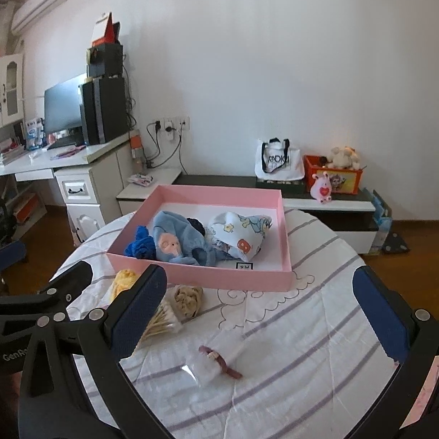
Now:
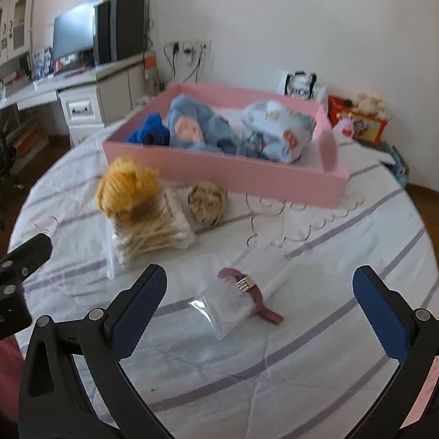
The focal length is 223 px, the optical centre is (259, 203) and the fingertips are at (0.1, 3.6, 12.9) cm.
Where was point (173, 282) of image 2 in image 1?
[170, 355]
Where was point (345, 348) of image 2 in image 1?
[290, 393]
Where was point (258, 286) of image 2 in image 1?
[222, 356]
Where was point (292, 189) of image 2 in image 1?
[250, 283]
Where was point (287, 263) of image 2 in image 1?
[246, 339]
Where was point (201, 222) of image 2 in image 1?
[185, 315]
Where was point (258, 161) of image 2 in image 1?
[221, 266]
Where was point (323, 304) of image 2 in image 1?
[273, 365]
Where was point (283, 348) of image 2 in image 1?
[244, 393]
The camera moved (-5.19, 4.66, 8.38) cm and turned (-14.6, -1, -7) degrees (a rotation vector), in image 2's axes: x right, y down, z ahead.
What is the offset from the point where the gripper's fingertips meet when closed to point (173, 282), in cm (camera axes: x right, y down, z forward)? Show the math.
In image 1: (170, 355)
Lens distortion: too large to triangulate
Estimated depth ≈ 16.1 cm
Right of the camera ≈ -6.8 cm
Down from the camera ≈ 6.3 cm
From the fingertips = (right, down, depth) - fingertips = (-6.8, 6.3, 16.1) - (0.1, 3.6, 12.9) = (-6.9, 2.7, 3.2) cm
Is that point where the fingertips would close? no
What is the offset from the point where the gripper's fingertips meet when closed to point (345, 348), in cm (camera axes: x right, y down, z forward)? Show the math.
In image 1: (290, 393)
Lens distortion: too large to triangulate
Estimated depth ≈ 13.6 cm
Right of the camera ≈ 6.7 cm
Down from the camera ≈ 11.2 cm
From the fingertips = (right, down, depth) - fingertips = (6.7, 11.2, 13.6) - (0.1, 3.6, 12.9) = (6.6, 7.6, 0.7) cm
Is that point where the fingertips would close? no
